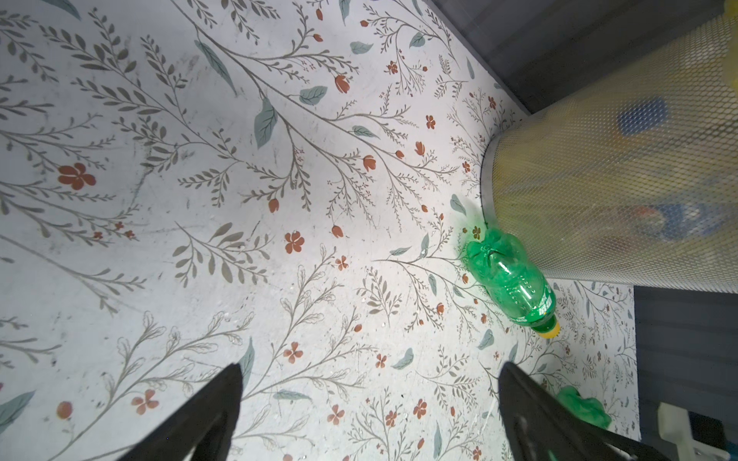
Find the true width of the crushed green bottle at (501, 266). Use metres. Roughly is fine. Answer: approximately 0.06 metres
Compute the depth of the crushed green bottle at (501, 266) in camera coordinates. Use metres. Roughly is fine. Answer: approximately 0.28 metres
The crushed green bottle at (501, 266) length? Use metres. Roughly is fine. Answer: approximately 0.15 metres
